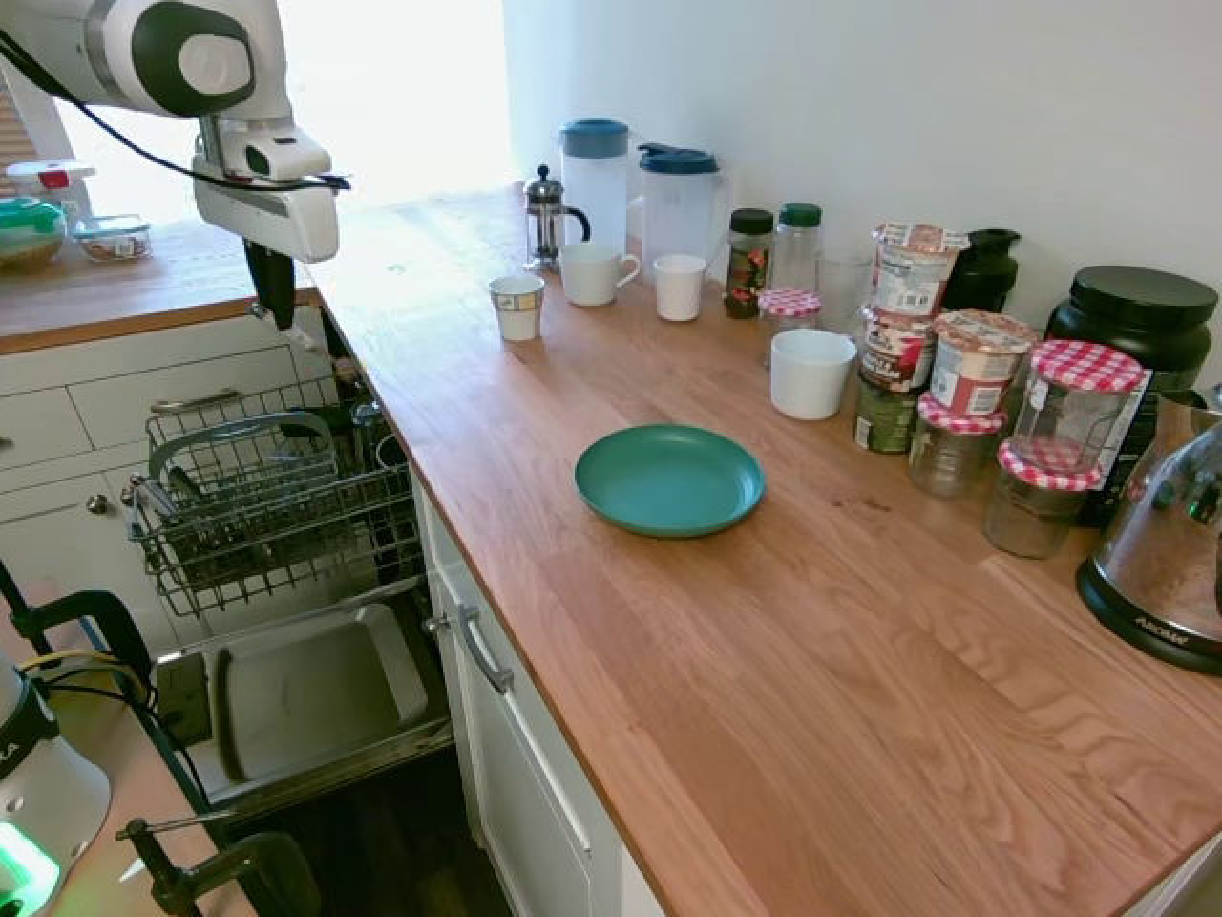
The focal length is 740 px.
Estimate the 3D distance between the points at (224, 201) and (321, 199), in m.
0.14
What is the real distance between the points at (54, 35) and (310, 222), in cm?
22.7
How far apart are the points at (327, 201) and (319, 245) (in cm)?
4.3
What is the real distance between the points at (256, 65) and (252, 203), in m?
0.13
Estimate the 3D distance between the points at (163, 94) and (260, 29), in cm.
12.1
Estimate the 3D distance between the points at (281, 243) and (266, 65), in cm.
15.9
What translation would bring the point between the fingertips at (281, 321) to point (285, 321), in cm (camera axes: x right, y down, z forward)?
0.8, 0.2, -0.9
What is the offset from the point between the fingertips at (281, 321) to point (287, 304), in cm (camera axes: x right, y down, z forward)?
1.5, -1.6, -1.9
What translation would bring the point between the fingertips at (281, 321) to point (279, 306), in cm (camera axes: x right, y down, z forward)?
0.9, -1.2, -2.6
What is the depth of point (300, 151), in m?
0.70
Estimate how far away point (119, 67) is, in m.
0.59
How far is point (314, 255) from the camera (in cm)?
73.1
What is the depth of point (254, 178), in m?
0.71
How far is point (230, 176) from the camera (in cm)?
72.9
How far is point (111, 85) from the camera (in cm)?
60.3
